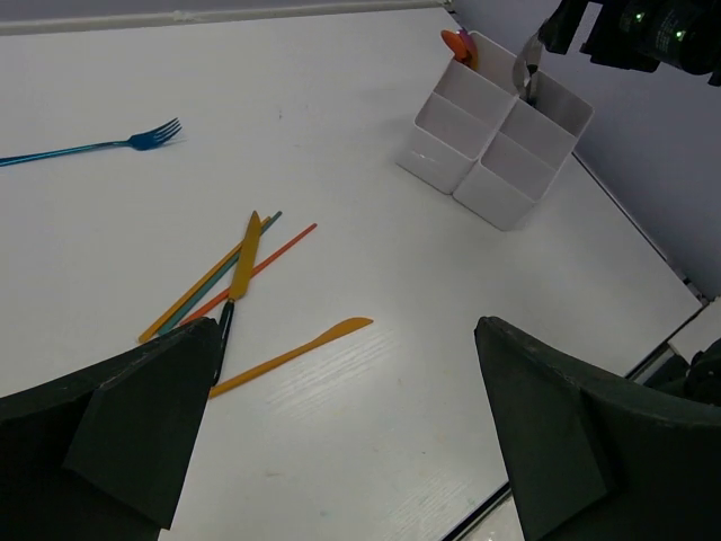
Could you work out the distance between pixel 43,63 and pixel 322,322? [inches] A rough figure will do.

It comes to 17 inches.

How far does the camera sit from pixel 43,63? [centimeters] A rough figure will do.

The depth is 49 centimeters.

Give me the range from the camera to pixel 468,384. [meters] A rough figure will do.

I'd say 0.47 meters.

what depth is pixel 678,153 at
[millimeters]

About 674 millimeters from the camera.

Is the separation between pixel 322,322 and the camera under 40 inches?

yes

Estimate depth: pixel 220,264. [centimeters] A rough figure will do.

Looks like 44 centimeters.

